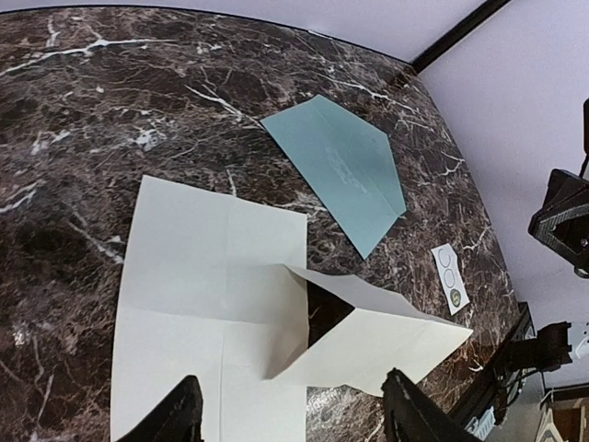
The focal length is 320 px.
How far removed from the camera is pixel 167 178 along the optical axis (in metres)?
0.30

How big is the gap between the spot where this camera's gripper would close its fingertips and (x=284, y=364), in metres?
0.21

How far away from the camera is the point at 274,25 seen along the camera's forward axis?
0.49m

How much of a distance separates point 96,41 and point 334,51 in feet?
1.41

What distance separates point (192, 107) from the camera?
0.34 m

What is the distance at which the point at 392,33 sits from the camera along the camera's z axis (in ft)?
2.10

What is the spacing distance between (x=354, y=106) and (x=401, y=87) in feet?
0.74

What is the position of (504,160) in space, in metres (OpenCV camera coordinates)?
(0.554, -0.156, 0.661)

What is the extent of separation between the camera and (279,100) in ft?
1.37

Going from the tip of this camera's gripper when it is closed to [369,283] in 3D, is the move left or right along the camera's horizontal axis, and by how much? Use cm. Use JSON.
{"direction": "right", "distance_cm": 10.1}

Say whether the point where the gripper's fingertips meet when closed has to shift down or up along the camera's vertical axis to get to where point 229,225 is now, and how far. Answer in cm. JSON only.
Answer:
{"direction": "up", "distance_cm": 5.1}

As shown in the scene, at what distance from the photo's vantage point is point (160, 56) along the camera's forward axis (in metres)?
0.34

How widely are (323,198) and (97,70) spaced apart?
31.8 centimetres

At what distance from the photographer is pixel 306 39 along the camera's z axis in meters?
0.52

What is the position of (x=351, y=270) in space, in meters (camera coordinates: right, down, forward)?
(0.078, 0.058, 0.373)

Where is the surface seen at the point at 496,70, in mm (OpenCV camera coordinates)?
(538, -389, 621)

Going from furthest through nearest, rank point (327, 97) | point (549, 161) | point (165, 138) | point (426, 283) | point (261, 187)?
1. point (549, 161)
2. point (327, 97)
3. point (426, 283)
4. point (261, 187)
5. point (165, 138)

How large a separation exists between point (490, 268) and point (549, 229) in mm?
479

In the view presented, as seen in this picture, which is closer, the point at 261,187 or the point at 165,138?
the point at 165,138

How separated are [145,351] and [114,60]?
324 mm

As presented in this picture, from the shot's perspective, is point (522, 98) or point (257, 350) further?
point (522, 98)

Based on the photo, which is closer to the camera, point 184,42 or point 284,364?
point 284,364

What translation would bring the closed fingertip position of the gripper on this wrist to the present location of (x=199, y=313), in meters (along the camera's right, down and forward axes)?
(-0.081, 0.028, 0.175)

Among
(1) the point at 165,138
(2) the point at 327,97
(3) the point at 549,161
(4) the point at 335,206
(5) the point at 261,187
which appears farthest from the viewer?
(3) the point at 549,161

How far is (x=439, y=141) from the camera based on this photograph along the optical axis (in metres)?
0.64

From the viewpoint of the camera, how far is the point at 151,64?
0.33m

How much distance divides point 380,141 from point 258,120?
0.23 meters
